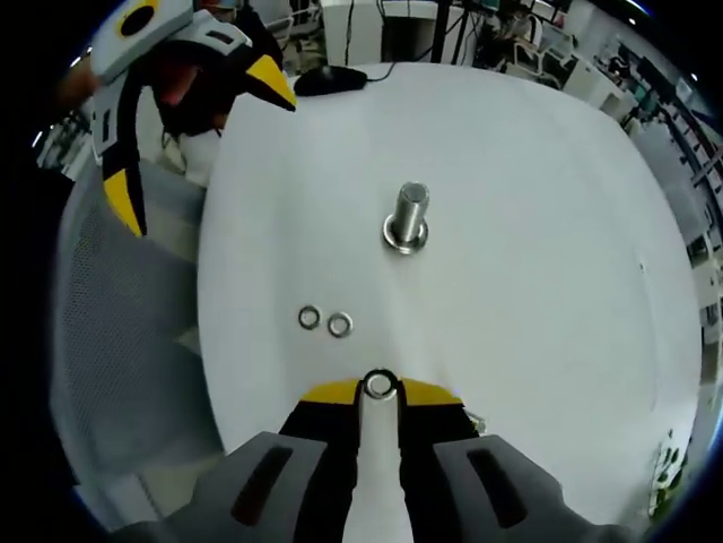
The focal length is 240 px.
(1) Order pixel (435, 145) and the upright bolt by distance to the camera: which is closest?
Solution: The upright bolt
